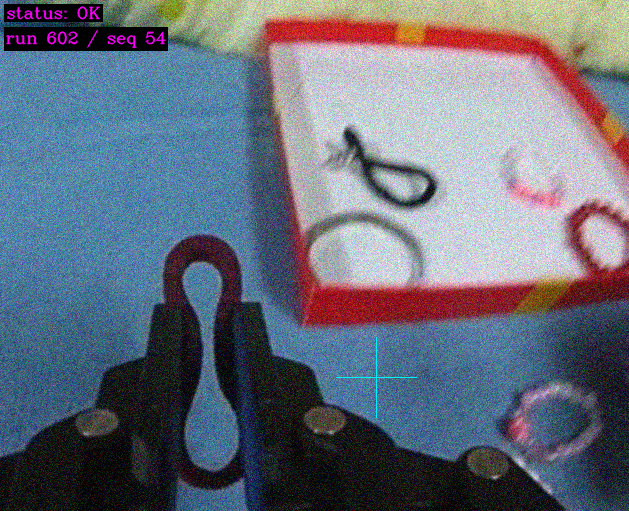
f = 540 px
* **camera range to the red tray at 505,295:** 25.2 cm
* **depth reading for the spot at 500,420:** 22.9 cm
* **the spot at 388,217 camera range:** 30.2 cm
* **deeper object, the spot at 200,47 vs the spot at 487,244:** the spot at 200,47
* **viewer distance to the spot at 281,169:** 32.2 cm
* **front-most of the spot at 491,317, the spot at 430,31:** the spot at 491,317
